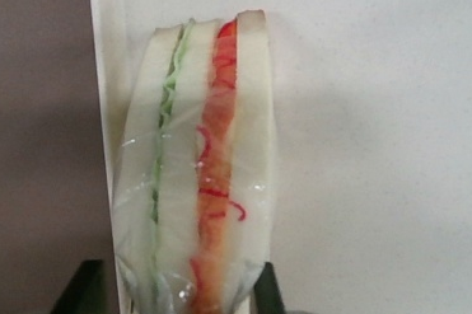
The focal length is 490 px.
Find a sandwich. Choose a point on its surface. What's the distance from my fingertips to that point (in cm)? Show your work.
Where the fingertips would meet: pixel (179, 284), depth ≈ 16.3 cm
Sandwich: pixel (194, 195), depth ≈ 14.6 cm
Ahead = object depth − fingertip depth = 14.6 − 16.3 = -1.7 cm
Right of the fingertips ≈ 0.6 cm
Down from the fingertips ≈ -3.2 cm
Total distance = √(ahead² + right² + down²) = √((-1.7)² + 0.6² + (-3.2)²) = 3.7 cm
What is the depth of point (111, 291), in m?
0.233
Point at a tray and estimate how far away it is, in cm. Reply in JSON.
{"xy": [442, 6], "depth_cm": 18.9}
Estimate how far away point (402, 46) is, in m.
0.193
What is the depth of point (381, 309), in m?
0.213
